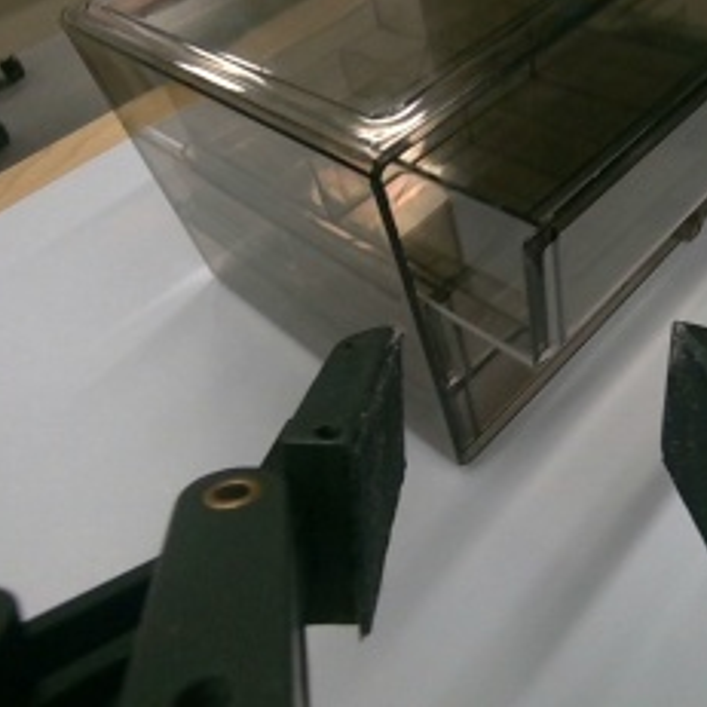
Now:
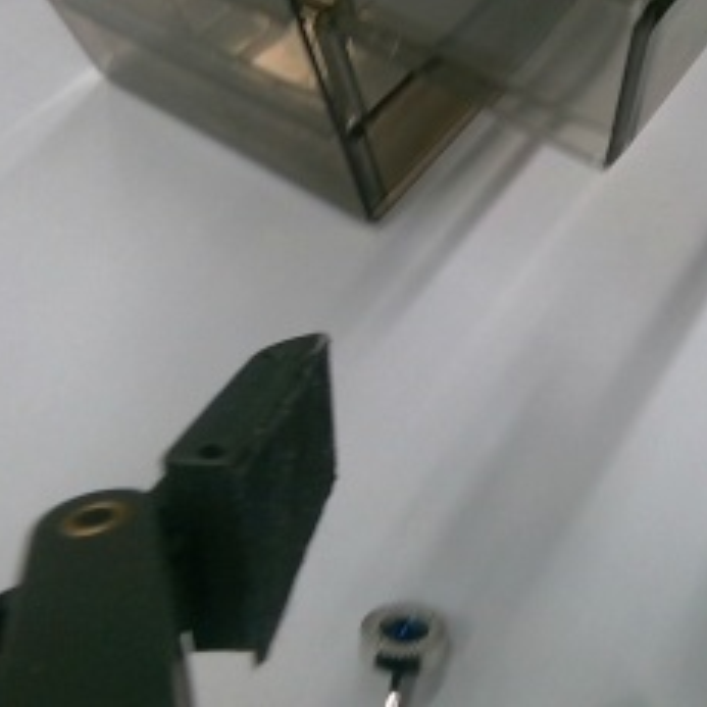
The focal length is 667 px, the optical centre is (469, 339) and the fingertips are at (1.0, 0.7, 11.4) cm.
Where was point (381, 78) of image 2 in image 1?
[482, 345]
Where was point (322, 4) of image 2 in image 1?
[443, 275]
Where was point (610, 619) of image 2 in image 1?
out of view
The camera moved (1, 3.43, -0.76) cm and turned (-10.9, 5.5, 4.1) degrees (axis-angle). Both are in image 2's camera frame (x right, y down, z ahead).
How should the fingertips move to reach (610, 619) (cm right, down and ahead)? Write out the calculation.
Match in image 1: out of view, so can't triangulate
Estimated depth: about 14.7 cm
Right of the camera = (x - centre x) * depth / focal length = (610 - 469) * 14.7 / 667 = 3.1 cm
Down from the camera = (y - centre y) * depth / focal length = (619 - 339) * 14.7 / 667 = 6.2 cm
From the fingertips = (right, down, depth) - fingertips = (3.1, 6.2, 14.7) - (1.0, 0.7, 11.4) = (2.1, 5.5, 3.3) cm
Between the fingers? no
